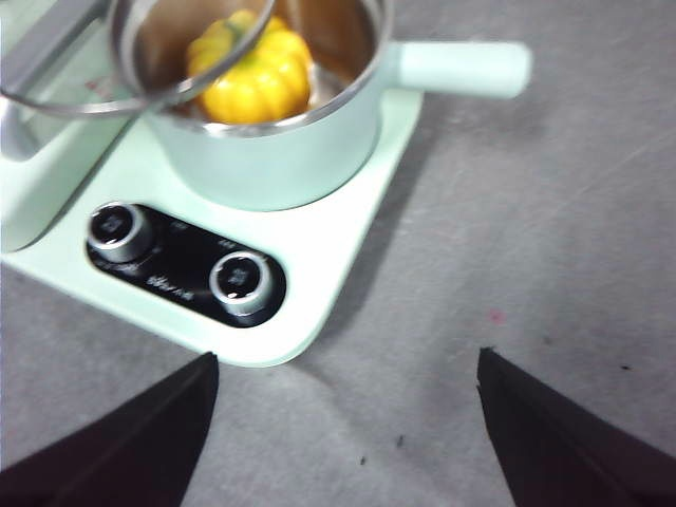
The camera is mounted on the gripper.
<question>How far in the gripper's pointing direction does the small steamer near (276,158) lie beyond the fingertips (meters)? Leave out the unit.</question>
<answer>0.157</answer>
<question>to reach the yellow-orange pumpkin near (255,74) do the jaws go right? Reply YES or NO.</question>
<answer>NO</answer>
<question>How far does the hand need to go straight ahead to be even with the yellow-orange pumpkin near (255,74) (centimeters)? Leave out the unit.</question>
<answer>21.4</answer>
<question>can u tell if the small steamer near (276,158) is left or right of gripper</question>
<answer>left</answer>
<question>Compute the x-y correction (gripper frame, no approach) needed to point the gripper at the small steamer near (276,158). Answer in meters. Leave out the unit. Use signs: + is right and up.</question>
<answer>[-0.039, 0.025]</answer>
